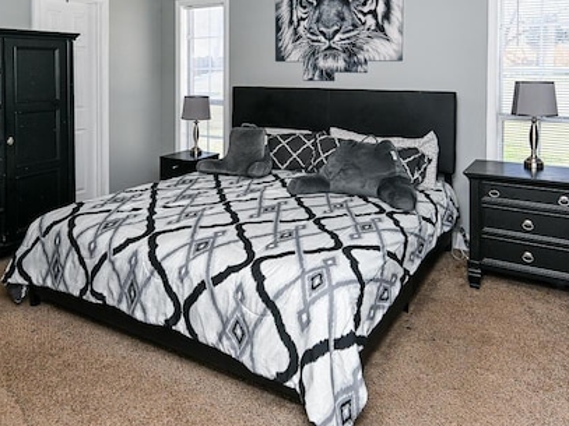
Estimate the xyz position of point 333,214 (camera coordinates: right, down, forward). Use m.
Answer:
(0.27, 0.01, 3.28)

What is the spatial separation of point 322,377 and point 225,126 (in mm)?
3779

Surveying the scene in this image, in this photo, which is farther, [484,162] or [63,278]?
[484,162]

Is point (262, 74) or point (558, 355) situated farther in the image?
point (262, 74)

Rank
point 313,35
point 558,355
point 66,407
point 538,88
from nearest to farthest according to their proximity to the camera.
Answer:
point 66,407
point 558,355
point 538,88
point 313,35

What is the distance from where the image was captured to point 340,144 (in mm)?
4213

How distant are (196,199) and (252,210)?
443 millimetres

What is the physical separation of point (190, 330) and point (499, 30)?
3.17 meters

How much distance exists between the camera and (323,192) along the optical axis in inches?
150

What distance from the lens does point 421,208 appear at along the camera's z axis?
361 centimetres

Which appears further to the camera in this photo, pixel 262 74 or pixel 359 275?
pixel 262 74

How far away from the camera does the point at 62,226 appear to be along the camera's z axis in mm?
3166

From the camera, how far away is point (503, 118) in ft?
14.3

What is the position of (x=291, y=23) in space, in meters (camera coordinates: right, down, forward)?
(0.06, -1.67, 5.08)

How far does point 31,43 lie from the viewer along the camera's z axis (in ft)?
13.2

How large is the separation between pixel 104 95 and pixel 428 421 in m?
4.25

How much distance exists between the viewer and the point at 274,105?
17.0 feet

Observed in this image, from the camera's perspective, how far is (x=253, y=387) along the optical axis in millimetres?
2604

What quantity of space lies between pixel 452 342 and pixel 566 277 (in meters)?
1.02

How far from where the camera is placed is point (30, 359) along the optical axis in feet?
9.19

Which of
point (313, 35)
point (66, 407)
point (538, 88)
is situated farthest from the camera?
point (313, 35)

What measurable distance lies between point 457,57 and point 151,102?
3.04m

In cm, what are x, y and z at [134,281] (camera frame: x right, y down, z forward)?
(-72, 33, 279)
